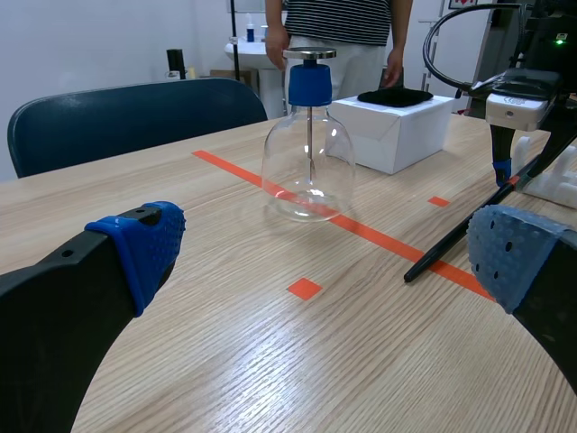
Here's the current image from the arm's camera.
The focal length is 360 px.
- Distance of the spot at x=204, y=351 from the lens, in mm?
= 216
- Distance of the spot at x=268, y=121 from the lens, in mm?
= 677
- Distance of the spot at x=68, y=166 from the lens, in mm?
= 497
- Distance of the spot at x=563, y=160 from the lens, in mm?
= 387
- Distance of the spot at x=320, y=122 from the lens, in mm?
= 320
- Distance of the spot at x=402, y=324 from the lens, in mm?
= 237
